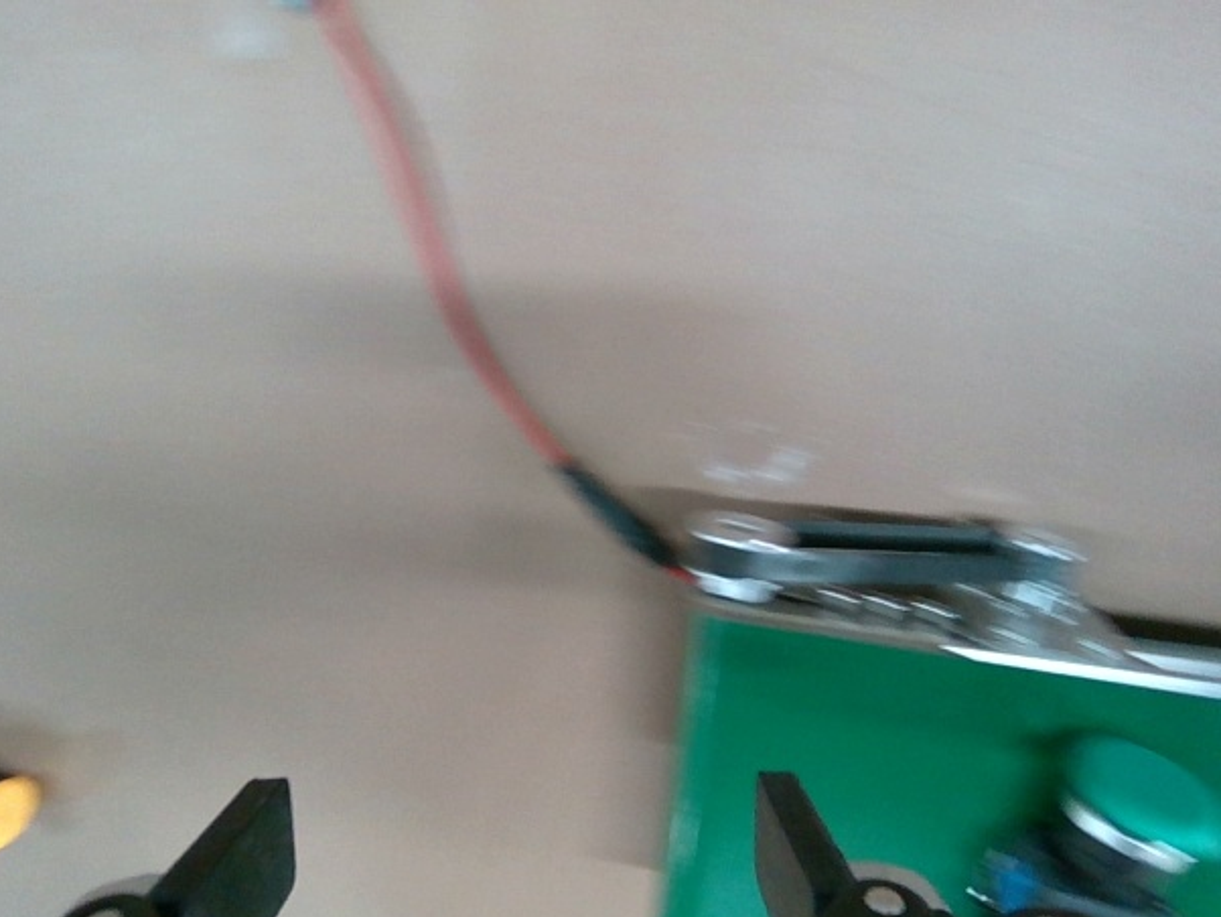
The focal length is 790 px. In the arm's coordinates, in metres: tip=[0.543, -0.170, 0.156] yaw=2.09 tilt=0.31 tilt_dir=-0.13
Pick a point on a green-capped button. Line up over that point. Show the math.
Green-capped button: pixel (1151, 800)
Spot straight below the gripper: (627, 522)
Error right in the picture: about 0.169 m
Error up in the picture: about -0.056 m
Picture right, in the arm's axes = (cos(yaw), sin(yaw)) = (cos(2.09), sin(2.09)) = (-0.496, 0.868)
Picture up, in the arm's axes = (-sin(yaw), cos(yaw)) = (-0.868, -0.496)
Move = error right * picture right + error up * picture up = 0.169 * (-0.496, 0.868) + (-0.056) * (-0.868, -0.496) = (-0.035, 0.174) m
Target = tip + move = (0.543, -0.170) + (-0.035, 0.174) = (0.508, 0.004) m
Length of the move = sqrt((-0.035)^2 + 0.174^2) = 0.177 m
Lined up before moving (within 0.02 m)? 0.177 >= 0.02, so no
